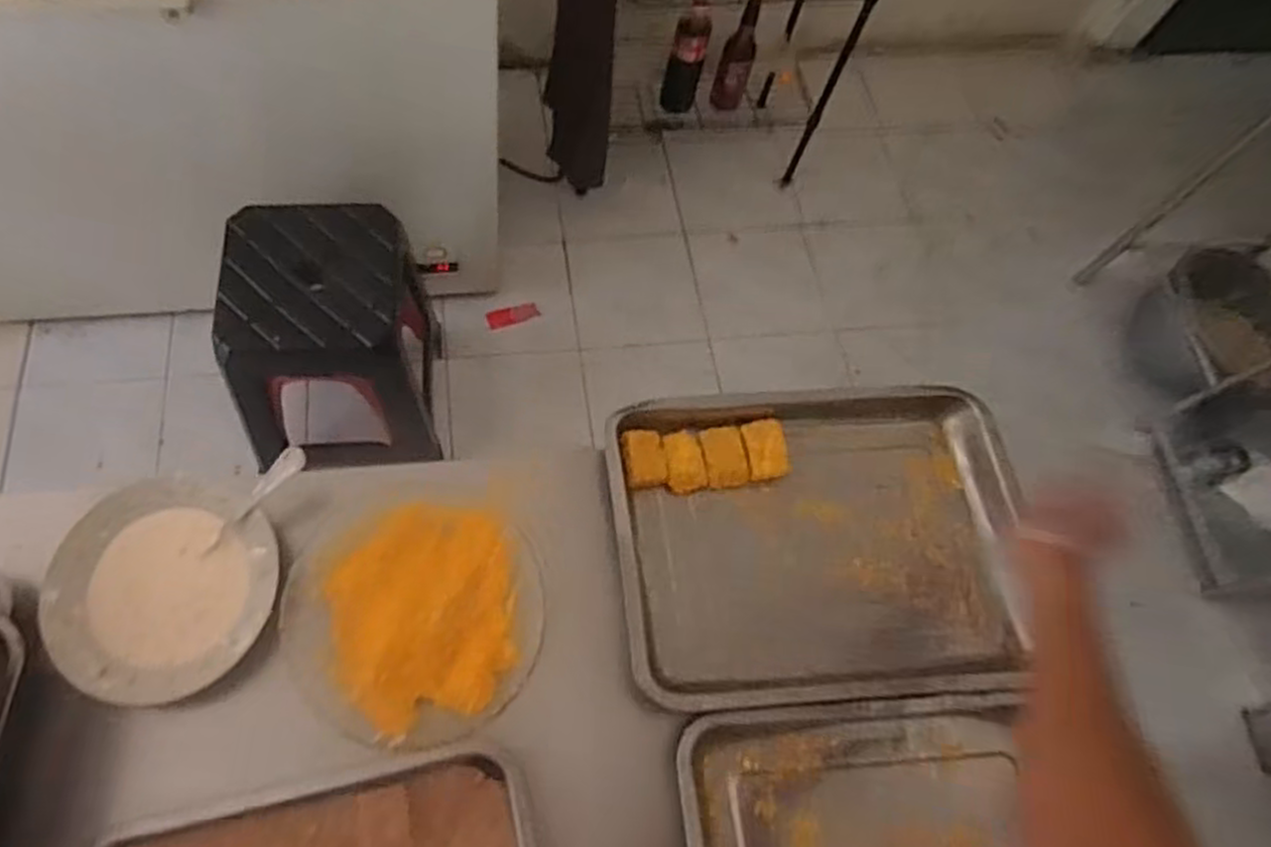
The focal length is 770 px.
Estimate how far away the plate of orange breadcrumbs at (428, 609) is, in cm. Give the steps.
Opposite edges: (283, 622), (542, 622)
True span ≈ 22.7 cm
Span in pixels = 542 - 283 = 259 px
Depth = focal length × true span / span in pixels = 770 × 22.7 / 259 = 67.5 cm
